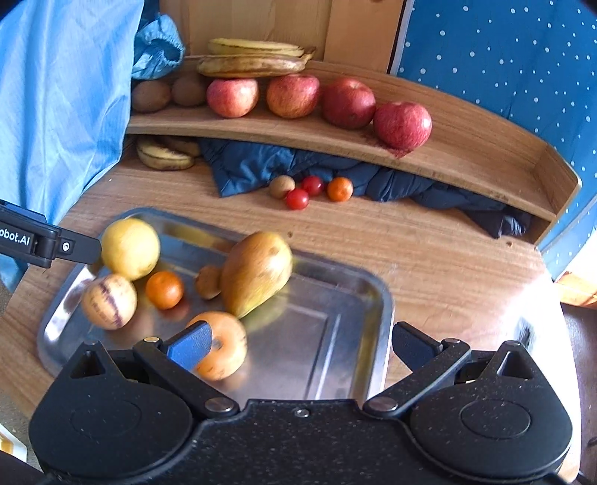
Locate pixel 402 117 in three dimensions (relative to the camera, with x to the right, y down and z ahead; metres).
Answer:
(0.113, -0.156, 0.269)

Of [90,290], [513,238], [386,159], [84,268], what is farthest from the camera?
[513,238]

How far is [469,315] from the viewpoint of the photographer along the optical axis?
0.252 metres

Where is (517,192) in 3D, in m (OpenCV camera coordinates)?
(0.301, -0.090, 0.296)

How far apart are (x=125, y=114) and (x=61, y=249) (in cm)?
27.5

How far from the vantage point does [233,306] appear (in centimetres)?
21.1

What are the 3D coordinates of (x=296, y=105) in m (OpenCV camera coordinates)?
(-0.006, -0.180, 0.296)

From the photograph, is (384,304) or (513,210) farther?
(513,210)

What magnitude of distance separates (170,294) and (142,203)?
161 mm

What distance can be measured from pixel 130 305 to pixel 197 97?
0.286 m

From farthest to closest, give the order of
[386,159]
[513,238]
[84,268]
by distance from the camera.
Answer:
[513,238], [386,159], [84,268]

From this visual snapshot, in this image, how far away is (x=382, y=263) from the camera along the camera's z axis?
0.932ft

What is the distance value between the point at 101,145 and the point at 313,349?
1.270 feet

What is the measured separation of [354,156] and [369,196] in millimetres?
63

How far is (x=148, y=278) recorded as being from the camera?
0.792ft

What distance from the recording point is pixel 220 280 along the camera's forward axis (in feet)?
0.751

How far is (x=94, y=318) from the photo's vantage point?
17.5 centimetres

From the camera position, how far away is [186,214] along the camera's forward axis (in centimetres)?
30.1

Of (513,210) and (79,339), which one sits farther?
(513,210)

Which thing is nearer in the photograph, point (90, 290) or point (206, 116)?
point (90, 290)

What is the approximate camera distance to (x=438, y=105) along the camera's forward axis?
317 millimetres

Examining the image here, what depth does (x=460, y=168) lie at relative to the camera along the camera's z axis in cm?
30.4

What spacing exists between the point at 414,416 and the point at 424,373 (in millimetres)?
21
